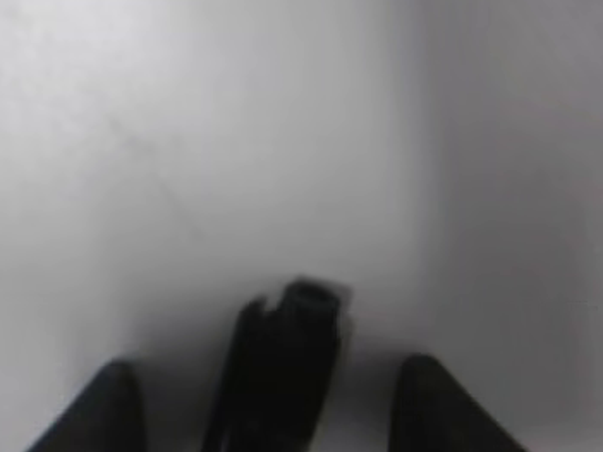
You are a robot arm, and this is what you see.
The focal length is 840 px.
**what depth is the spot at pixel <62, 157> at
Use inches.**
Roughly 4.0 in

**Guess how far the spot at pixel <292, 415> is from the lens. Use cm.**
Roughly 10.9 cm

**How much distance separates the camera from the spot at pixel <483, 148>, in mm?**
Roughly 104 mm

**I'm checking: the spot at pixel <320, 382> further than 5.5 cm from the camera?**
Yes

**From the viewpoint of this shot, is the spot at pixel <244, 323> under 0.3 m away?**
Yes

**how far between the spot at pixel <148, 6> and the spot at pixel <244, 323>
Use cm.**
Roughly 4.0 cm

